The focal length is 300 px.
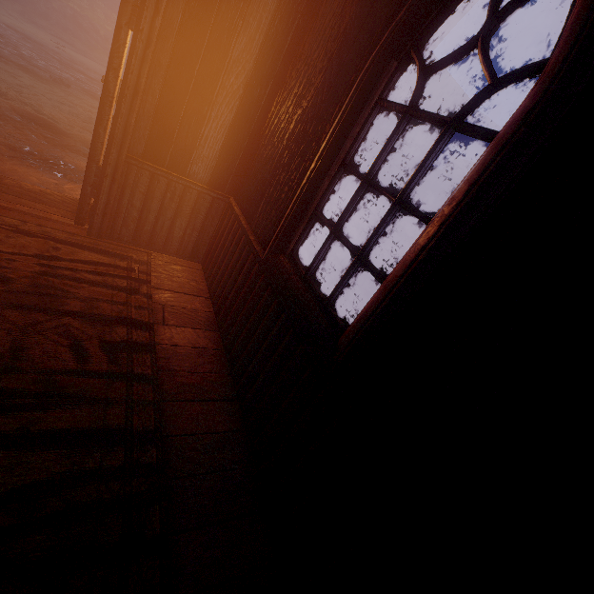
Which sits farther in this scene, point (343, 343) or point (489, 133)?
point (343, 343)

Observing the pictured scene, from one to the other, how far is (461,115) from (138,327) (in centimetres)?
237

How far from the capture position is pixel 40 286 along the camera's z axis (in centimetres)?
217

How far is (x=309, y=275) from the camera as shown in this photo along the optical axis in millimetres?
1968

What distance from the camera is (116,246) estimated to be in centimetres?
301

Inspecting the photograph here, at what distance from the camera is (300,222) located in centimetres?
204

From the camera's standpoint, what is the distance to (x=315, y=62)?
238 centimetres

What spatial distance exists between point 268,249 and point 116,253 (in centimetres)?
165

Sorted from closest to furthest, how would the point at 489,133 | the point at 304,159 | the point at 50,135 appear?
the point at 489,133, the point at 304,159, the point at 50,135

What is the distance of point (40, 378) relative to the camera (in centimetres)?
167

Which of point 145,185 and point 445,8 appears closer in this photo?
point 445,8

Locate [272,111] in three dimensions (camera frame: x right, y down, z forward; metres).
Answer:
(-0.23, -1.73, 2.86)

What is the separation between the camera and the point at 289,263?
206cm

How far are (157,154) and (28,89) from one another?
9164 millimetres

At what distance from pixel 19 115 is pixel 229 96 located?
7.09 m

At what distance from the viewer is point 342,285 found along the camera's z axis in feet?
5.53

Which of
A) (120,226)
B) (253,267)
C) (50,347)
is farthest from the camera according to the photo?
(120,226)

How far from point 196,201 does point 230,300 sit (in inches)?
46.4

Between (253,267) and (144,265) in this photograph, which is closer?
(253,267)

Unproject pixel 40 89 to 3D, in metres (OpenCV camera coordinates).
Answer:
(-7.35, -5.96, 8.84)

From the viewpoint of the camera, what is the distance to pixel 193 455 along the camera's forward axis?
5.85 feet

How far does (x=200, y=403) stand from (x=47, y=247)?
6.03ft

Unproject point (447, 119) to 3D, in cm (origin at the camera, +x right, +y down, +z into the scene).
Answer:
(66, -78, 133)
